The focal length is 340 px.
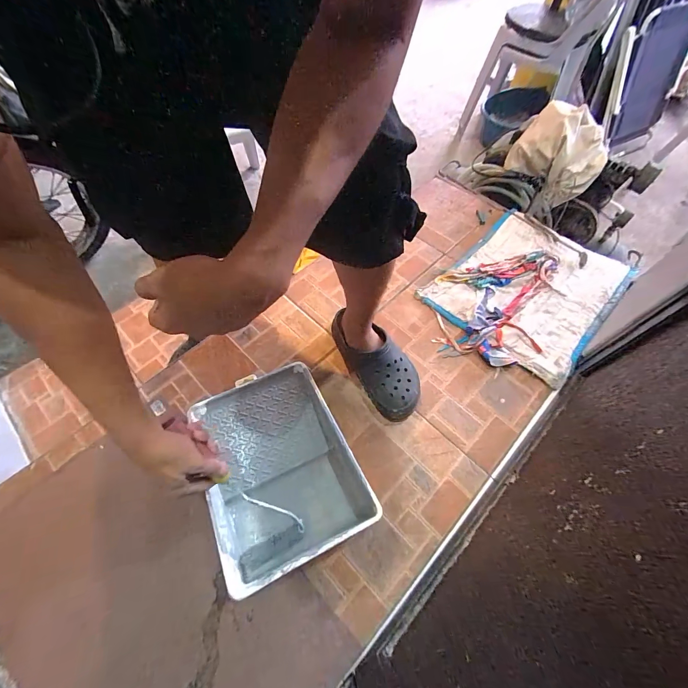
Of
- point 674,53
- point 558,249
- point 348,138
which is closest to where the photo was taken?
point 348,138

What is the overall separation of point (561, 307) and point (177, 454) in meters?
0.878

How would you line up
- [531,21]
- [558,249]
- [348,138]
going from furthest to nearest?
[531,21], [558,249], [348,138]

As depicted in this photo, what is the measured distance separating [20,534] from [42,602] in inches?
4.91

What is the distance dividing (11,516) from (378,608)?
25.47 inches

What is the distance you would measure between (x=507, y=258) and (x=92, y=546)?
1083 millimetres

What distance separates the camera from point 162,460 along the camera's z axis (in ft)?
1.245

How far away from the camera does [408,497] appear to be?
613 mm

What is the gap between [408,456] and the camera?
0.652 meters

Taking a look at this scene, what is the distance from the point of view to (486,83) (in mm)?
1832

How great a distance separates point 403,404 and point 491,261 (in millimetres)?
502

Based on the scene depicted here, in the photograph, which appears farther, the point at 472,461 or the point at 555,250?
the point at 555,250

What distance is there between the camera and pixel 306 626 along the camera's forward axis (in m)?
0.518

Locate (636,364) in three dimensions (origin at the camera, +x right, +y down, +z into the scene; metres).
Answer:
(0.418, 0.030, 0.478)

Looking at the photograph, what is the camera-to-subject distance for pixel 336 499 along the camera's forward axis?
0.600 metres

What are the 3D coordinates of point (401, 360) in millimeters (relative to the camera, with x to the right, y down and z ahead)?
(120, 35, 695)

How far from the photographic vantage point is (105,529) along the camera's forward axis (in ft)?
1.895

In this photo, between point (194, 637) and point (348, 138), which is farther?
point (194, 637)

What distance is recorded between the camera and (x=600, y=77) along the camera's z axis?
1780 millimetres

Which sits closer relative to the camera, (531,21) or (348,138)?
(348,138)

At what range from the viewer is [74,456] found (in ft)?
2.104

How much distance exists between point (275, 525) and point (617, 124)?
239.1 centimetres

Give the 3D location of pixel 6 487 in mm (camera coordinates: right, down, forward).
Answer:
(-619, 262, 614)
